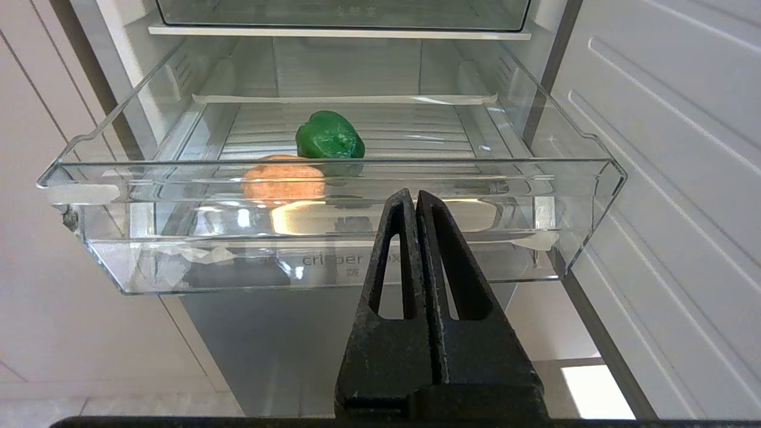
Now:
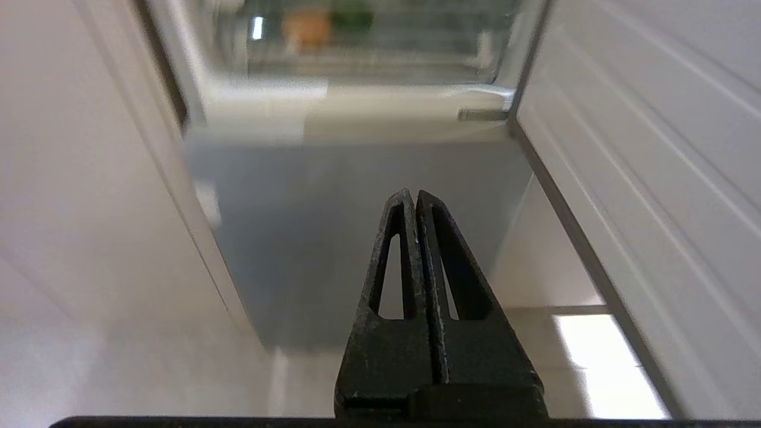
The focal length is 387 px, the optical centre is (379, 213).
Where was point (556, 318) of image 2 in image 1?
[563, 371]
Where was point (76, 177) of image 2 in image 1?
[27, 244]
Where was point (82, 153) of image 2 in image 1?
[32, 219]
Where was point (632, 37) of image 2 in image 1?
[669, 121]
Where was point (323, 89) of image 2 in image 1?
hidden
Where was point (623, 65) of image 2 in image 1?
[658, 151]
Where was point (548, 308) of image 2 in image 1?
[556, 361]
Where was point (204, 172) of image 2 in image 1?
hidden
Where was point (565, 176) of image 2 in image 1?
[583, 262]
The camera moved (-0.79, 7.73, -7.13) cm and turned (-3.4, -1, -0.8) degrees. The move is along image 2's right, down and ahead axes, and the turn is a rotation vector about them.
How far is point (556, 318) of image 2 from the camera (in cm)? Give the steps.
Match in image 1: (563, 371)
Lens distortion: small
Without the rotation = (563, 371) rotated by (3.4, 1, 0.8) degrees = (565, 349)
Disparity in y = 349 - 318 = 31 px
Pixels from centre = 349 - 213 = 136 px
Depth = (focal length * move down - pixels from centre * move ahead) / disparity = (387 * 7.73 - 136 * (-7.13)) / 31 = (2991.51 - (-969.68)) / 31 = 3961.19 / 31 = 127.8 cm
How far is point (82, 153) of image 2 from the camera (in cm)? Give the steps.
Match in image 1: (32, 219)
Lens distortion: small
Without the rotation = (32, 219) rotated by (3.4, 1, 0.8) degrees = (44, 191)
Disparity in x = 44 - 82 = -38 px
Pixels from centre = 44 - 379 = -335 px
Depth = (focal length * move right - pixels from centre * move ahead) / disparity = (387 * (-0.79) - (-335) * (-7.13)) / (-38) = (-305.73 - 2388.55) / (-38) = -2694.28 / (-38) = 70.9 cm
